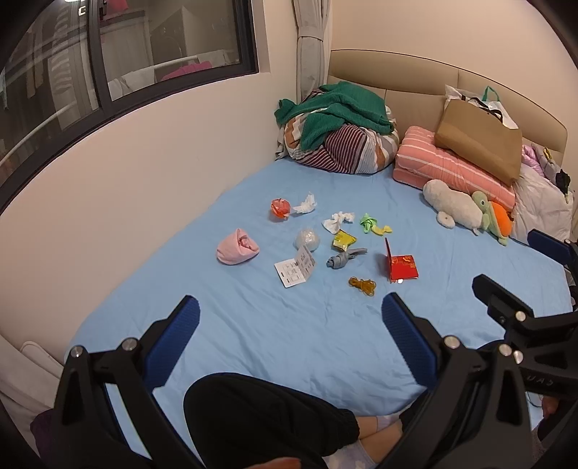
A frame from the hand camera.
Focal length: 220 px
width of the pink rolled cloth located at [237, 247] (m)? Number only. 0.12
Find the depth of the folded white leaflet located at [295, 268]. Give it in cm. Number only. 62
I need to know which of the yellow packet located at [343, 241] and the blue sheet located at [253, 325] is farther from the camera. yellow packet
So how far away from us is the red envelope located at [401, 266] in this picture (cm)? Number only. 58
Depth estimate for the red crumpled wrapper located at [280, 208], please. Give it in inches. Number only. 29
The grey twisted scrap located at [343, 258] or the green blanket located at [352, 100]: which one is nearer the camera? grey twisted scrap
